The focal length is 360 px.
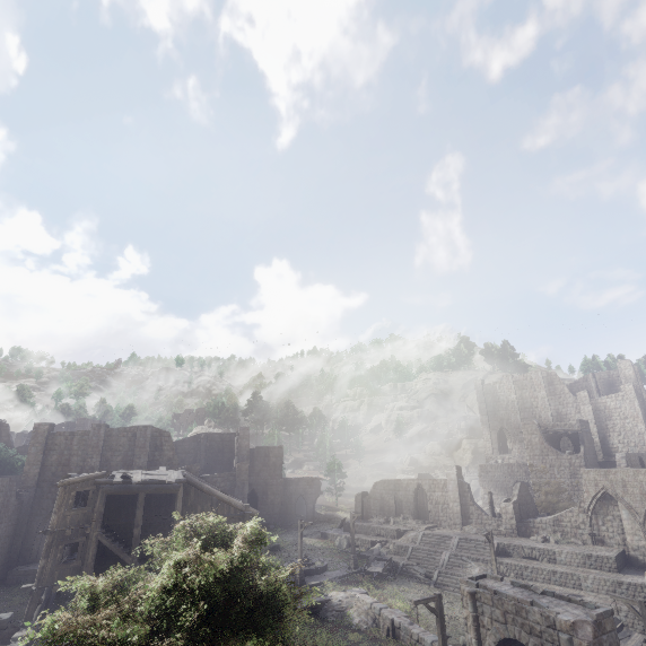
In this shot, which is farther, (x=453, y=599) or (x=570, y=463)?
(x=570, y=463)

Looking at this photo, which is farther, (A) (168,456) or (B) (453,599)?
(A) (168,456)

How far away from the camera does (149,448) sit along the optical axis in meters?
37.4

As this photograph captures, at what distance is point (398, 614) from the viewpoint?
2204 centimetres

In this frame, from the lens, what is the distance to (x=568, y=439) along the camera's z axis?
47.8m

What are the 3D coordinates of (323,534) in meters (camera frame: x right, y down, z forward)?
(0.15, 26.17, 43.30)

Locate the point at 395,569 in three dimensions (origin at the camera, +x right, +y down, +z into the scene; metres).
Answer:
(6.90, 23.38, 32.84)

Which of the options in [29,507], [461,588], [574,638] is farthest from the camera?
[29,507]

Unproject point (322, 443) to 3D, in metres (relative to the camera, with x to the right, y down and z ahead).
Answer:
(0.03, 26.86, 78.49)

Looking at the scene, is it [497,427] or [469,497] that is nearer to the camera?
[469,497]

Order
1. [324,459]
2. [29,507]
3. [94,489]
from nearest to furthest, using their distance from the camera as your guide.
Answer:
[94,489] → [29,507] → [324,459]

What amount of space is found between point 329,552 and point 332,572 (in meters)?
6.12

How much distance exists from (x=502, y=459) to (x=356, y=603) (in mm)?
35842

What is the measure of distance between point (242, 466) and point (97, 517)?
56.3 feet

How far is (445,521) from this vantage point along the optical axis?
38.1 metres

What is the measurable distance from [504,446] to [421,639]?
1655 inches

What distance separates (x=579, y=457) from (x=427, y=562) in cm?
2146

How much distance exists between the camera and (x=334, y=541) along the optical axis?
41716mm

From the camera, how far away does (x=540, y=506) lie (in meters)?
40.2

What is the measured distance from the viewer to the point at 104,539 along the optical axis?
2190 centimetres

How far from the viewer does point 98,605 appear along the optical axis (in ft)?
33.5

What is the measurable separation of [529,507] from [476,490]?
2418 cm

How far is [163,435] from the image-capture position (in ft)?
125
